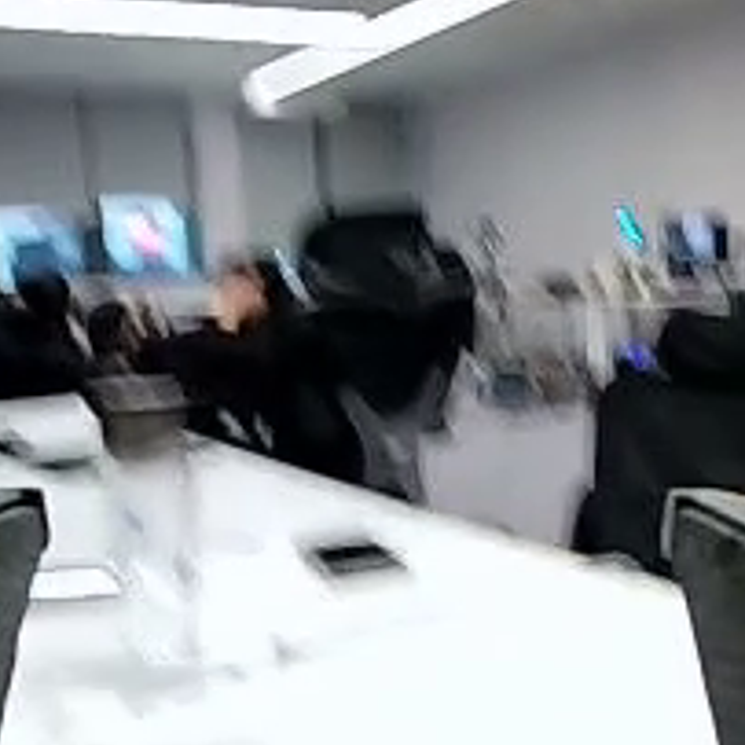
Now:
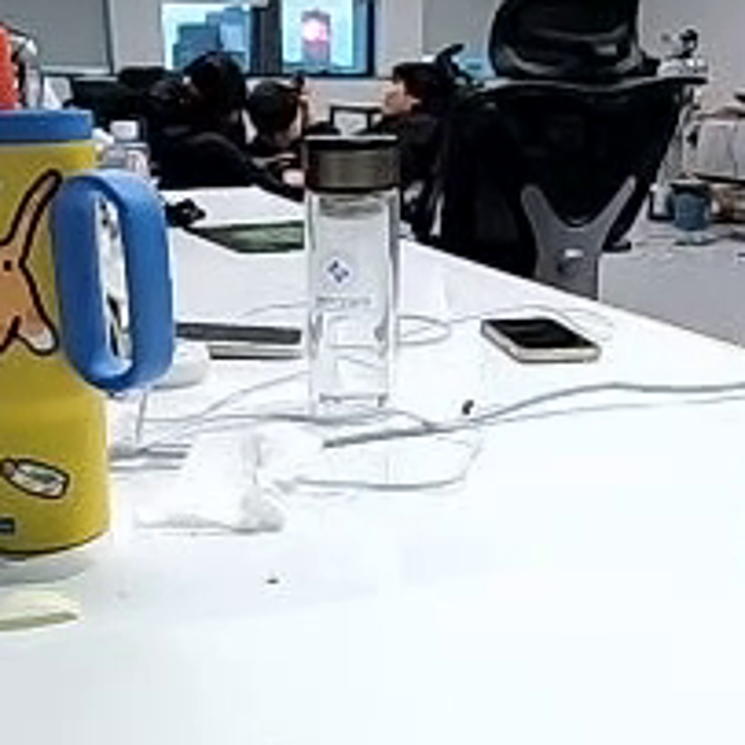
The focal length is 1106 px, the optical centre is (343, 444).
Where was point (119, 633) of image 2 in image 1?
out of view
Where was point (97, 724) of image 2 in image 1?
out of view
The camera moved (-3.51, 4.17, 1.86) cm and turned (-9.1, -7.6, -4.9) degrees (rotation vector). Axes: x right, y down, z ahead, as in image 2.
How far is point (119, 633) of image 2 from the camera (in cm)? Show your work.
In image 1: out of view, so can't triangulate
Estimated depth ≈ 46.9 cm
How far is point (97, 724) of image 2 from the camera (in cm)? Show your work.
In image 1: out of view, so can't triangulate
Estimated depth ≈ 40.3 cm
